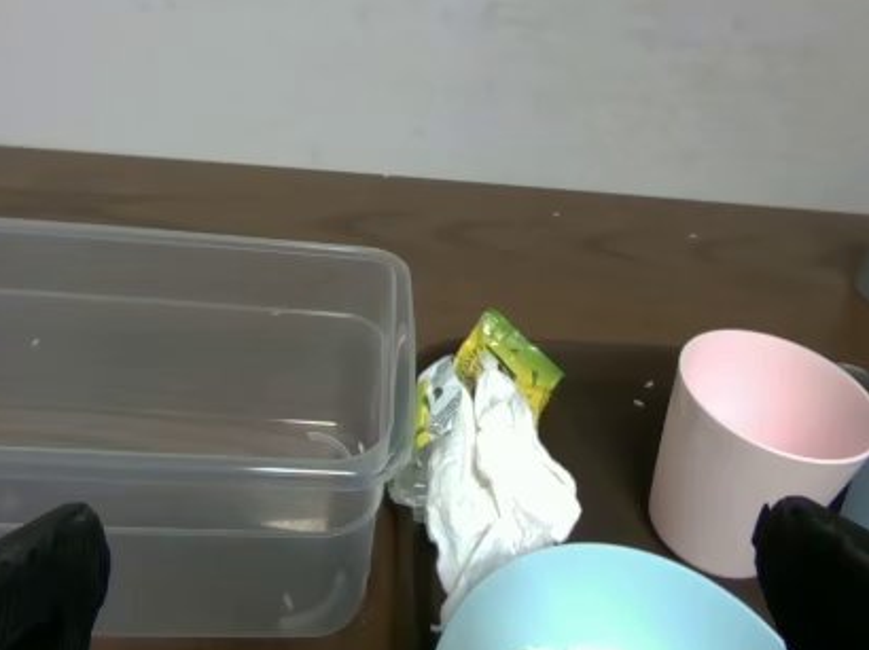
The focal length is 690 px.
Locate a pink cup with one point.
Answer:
(759, 449)
